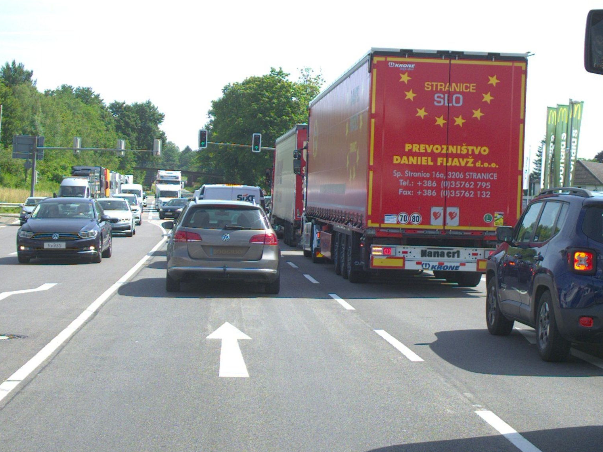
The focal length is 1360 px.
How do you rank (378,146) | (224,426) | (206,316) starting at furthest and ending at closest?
1. (378,146)
2. (206,316)
3. (224,426)

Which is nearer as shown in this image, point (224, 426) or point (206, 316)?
point (224, 426)

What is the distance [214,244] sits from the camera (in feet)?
66.8

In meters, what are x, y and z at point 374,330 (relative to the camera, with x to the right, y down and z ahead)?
(0.83, 1.18, 15.43)

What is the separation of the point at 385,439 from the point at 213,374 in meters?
3.09

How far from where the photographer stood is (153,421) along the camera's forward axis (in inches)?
356

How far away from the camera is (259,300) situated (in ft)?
63.2

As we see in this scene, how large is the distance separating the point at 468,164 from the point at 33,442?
14.7 metres

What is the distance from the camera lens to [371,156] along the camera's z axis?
76.2 feet

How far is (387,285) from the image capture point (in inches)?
936

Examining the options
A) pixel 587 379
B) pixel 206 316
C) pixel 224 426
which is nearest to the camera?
pixel 224 426

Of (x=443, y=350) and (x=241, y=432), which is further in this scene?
(x=443, y=350)

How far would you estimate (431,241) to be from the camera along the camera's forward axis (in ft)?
84.9

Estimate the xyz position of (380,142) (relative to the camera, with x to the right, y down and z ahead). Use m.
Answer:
(1.26, -1.33, 21.72)

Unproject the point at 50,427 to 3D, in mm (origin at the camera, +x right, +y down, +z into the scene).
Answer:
(-1645, 1311, 8881)

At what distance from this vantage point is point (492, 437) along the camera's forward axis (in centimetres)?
862

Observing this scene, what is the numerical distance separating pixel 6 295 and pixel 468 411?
37.2ft

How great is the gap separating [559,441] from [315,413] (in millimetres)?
1849

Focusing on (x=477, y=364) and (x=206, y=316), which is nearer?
(x=477, y=364)

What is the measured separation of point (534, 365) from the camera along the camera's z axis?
1250 centimetres

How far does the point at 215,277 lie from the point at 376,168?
10.8 ft

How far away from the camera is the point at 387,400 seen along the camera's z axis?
10.2 metres

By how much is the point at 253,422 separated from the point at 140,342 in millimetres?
4850
